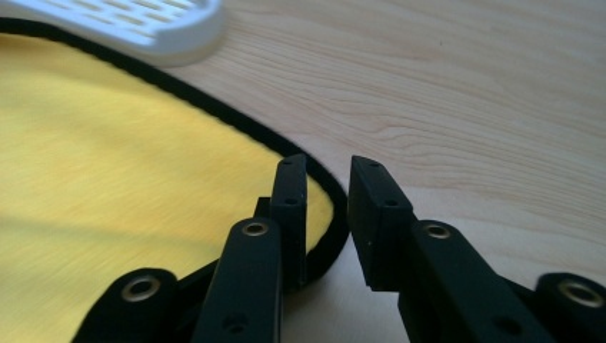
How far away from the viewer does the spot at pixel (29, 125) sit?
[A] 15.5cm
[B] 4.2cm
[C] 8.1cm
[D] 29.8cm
[A] 15.5cm
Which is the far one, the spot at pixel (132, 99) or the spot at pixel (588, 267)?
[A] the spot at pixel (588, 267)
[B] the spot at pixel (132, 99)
[B] the spot at pixel (132, 99)
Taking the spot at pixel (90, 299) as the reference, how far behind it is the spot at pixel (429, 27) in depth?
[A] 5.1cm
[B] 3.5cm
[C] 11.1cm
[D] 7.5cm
[C] 11.1cm
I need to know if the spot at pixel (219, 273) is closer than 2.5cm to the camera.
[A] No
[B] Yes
[A] No
